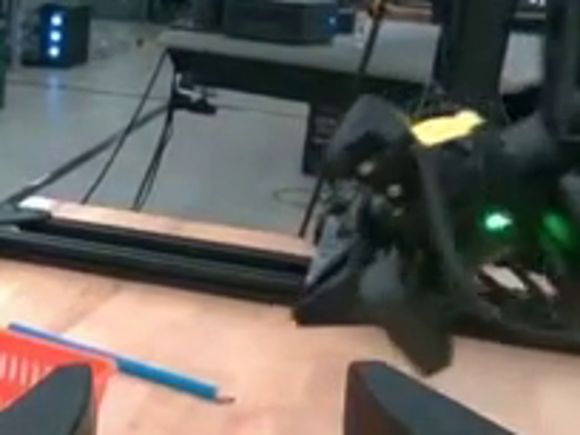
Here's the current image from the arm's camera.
Say whether the point at (527, 388) sits closer to the lens than the point at (558, 55) does. (yes/no) No.
Say whether the point at (567, 356) sits closer to the lens than the point at (248, 21) does. (yes/no) Yes.
Say whether the point at (436, 396) sits closer to the lens than the point at (572, 328) does. (yes/no) Yes.
How far away does the point at (481, 200) sit from the point where this was shot (cm)? Answer in a sentence. The picture puts the point at (481, 200) at a depth of 47.3cm.
How distant is the point at (572, 328) from the point at (481, 200) (cm)? Answer in a sentence. The distance from the point at (481, 200) to the point at (572, 328) is 7.5cm.
Please compute the straight-line distance between the point at (248, 21) and the point at (436, 396). In cm, please. Answer in a sentence. The point at (248, 21) and the point at (436, 396) sit about 114.1cm from each other.
